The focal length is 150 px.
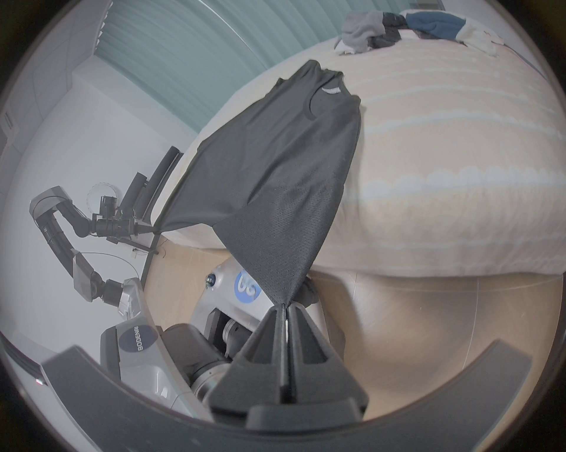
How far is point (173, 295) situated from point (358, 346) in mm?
1459

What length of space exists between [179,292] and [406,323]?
1484 millimetres

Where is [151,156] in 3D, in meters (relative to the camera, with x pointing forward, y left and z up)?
(1.695, 1.926, 1.030)

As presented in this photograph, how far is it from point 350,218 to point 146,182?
257.9cm

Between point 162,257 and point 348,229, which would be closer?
point 348,229

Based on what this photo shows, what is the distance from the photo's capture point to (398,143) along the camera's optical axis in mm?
111

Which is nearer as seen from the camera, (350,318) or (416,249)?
(416,249)

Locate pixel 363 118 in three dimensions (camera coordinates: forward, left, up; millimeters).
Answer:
(148, -98, 130)

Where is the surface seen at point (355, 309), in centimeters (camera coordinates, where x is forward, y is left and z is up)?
(41.4, -22.9, -26.0)

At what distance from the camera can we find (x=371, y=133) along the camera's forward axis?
133 millimetres

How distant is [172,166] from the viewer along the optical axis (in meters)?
1.883

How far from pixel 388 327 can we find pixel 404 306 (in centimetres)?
7.6

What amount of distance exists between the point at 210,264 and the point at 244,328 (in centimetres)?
72.8

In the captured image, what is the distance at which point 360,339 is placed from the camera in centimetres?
35.9

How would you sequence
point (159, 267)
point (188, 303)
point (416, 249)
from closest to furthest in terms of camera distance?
point (416, 249) < point (188, 303) < point (159, 267)

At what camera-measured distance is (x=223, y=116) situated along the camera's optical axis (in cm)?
73.7

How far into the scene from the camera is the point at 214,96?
1.516m

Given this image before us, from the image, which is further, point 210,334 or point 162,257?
point 162,257

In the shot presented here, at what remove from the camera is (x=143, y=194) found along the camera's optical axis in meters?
1.616

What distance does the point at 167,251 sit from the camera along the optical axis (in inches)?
62.72

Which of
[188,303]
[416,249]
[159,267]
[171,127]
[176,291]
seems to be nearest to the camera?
[416,249]

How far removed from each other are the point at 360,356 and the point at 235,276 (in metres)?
0.439

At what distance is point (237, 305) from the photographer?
1.141 feet
